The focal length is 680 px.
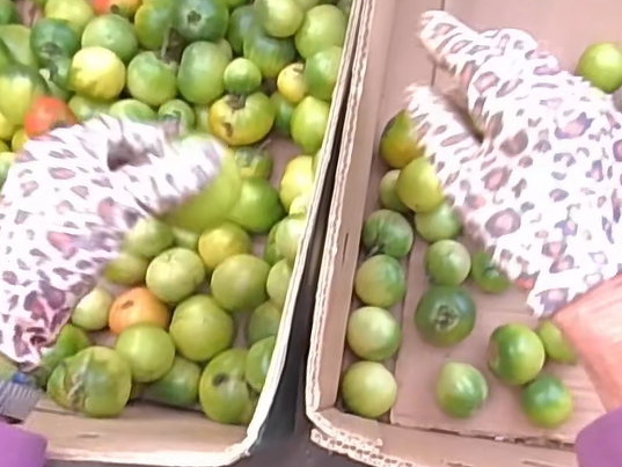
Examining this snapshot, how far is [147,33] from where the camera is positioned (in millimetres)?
547

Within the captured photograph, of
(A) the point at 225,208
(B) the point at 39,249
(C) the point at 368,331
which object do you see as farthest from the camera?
(C) the point at 368,331

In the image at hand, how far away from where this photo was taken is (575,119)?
26.8 cm

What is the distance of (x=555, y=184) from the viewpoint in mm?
268

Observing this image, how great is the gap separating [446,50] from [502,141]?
5.3 cm

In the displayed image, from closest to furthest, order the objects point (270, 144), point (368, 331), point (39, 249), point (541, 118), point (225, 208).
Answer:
point (541, 118) < point (39, 249) < point (225, 208) < point (368, 331) < point (270, 144)

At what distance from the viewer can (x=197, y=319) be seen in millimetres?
485

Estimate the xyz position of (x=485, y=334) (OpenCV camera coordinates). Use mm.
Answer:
(129, 74, 493)

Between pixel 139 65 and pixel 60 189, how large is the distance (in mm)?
237

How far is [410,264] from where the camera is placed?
0.524 meters

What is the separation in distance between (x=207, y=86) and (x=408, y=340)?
0.791ft

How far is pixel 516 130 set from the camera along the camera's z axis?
0.876 feet

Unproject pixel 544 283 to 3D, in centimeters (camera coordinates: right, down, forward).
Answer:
(9.7, 2.1, 27.7)

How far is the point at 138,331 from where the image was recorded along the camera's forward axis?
0.475 metres

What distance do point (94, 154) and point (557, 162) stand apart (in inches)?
8.36

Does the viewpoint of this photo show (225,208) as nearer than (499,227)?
No

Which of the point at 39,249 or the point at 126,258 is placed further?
the point at 126,258

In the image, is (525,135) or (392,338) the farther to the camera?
(392,338)

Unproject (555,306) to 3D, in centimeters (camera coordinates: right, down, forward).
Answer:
(10.1, 3.0, 27.5)

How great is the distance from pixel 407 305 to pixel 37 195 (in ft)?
0.942

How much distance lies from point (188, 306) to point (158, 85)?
0.166 meters

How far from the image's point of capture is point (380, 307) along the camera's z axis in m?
0.493

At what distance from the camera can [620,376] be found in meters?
0.262
